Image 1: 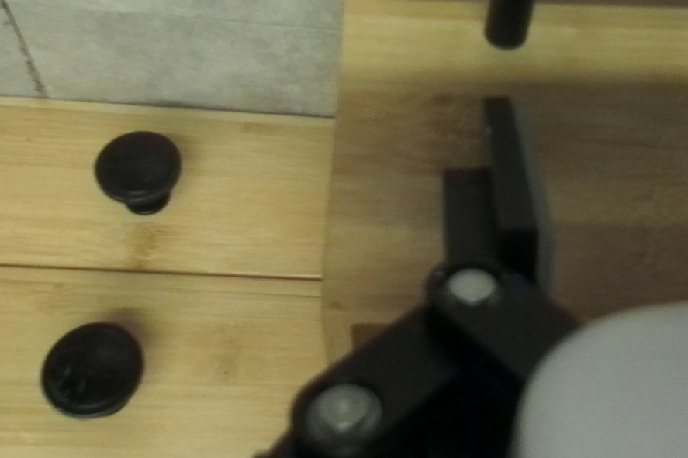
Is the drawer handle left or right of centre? left
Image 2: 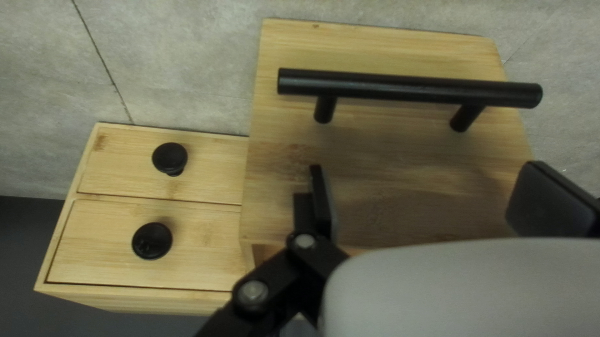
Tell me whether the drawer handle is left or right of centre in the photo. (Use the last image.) left
